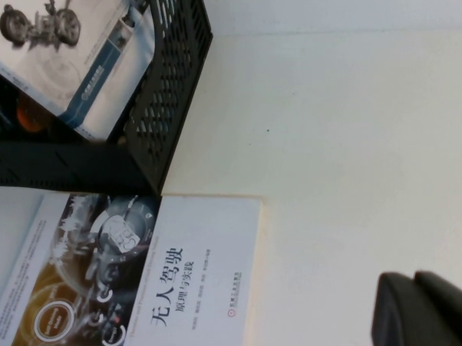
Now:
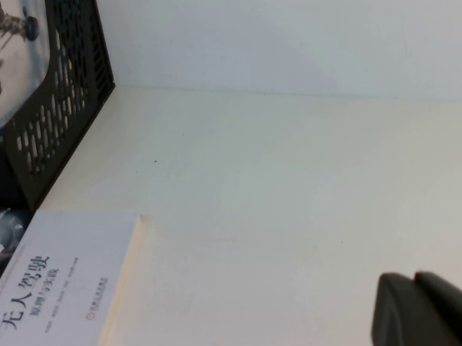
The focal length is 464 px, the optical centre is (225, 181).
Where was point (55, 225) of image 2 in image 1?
[182, 213]
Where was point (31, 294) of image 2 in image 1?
[173, 288]
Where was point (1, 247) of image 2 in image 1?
[137, 238]
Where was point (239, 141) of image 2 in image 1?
[358, 99]
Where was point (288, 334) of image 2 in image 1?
hidden
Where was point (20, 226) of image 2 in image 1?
[150, 215]
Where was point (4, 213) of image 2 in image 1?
[133, 201]
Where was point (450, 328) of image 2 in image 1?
on the gripper
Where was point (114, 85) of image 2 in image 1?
[212, 35]
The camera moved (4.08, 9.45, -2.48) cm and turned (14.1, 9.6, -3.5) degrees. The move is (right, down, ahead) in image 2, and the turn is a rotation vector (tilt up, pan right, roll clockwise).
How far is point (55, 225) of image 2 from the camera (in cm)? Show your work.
Same point in image 1: (182, 213)
Lens distortion: small
Corrected for the turn = (182, 213) rotated by (-14.1, -9.6, 3.5) degrees = (91, 330)
Parallax in y = 330 − 225 = 105 px
Pixels from centre = 330 − 181 = 149 px
Depth = (focal length × move down − pixels from centre × move ahead) ÷ parallax = (464 × 9.45 − 149 × (-2.48)) ÷ 105 = (4384.8 − (-369.52)) ÷ 105 = 4754.32 ÷ 105 = 45.3 cm
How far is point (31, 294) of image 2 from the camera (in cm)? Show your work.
Same point in image 1: (173, 288)
Lens distortion: small
Corrected for the turn = (173, 288) rotated by (-14.1, -9.6, 3.5) degrees = (71, 419)
Parallax in y = 419 − 294 = 125 px
Pixels from centre = 419 − 181 = 238 px
Depth = (focal length × move down − pixels from centre × move ahead) ÷ parallax = (464 × 9.45 − 238 × (-2.48)) ÷ 125 = (4384.8 − (-590.24)) ÷ 125 = 4975.04 ÷ 125 = 39.8 cm
